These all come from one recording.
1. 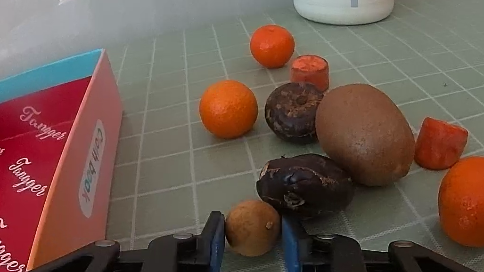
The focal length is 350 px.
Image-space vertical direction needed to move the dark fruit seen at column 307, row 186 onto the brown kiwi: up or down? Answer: up
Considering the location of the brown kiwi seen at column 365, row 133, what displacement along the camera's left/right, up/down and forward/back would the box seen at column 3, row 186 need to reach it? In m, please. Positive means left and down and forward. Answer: [-0.249, -0.040, -0.055]
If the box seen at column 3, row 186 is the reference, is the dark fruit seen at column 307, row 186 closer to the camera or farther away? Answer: closer
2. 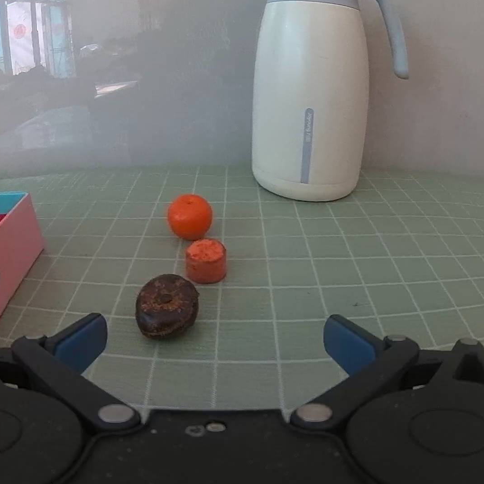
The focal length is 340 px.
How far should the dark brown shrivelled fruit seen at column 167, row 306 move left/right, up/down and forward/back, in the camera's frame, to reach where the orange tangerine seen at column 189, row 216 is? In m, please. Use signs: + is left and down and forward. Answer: [-0.007, -0.059, 0.080]
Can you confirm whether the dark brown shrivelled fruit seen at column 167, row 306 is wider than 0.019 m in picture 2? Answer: Yes.
